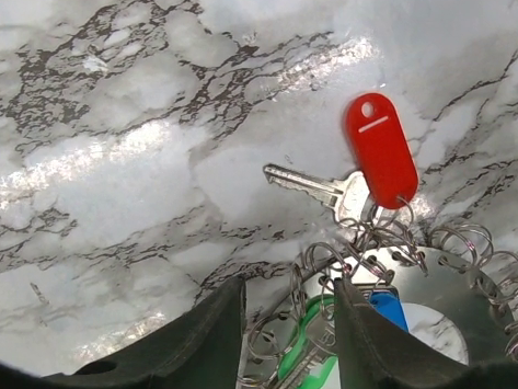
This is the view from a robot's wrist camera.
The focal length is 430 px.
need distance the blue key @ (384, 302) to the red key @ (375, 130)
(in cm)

7.3 cm.

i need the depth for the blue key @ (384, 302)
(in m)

0.186 m.

